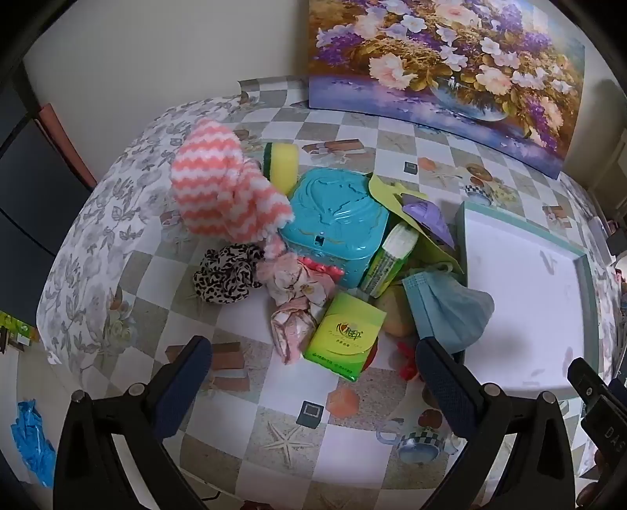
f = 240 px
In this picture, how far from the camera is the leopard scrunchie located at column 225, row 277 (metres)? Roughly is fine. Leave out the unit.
0.23

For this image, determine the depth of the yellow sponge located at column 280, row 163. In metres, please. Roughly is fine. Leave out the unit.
0.19

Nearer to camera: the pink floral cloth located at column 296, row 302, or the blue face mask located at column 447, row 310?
blue face mask

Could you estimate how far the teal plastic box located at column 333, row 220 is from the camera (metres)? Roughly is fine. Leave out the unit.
0.17

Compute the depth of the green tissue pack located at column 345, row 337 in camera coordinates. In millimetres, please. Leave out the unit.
183

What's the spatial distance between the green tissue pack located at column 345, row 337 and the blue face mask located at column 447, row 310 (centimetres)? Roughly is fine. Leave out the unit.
9

